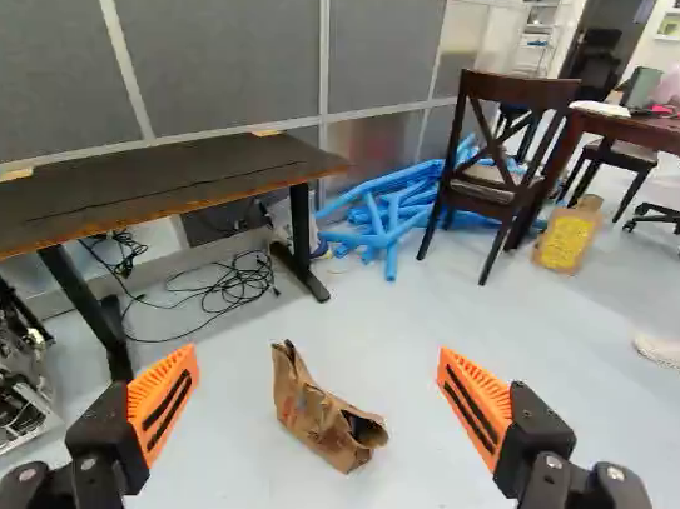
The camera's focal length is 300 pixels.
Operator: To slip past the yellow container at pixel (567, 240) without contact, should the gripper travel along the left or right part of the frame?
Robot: left
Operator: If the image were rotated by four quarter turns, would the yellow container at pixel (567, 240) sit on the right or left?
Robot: right
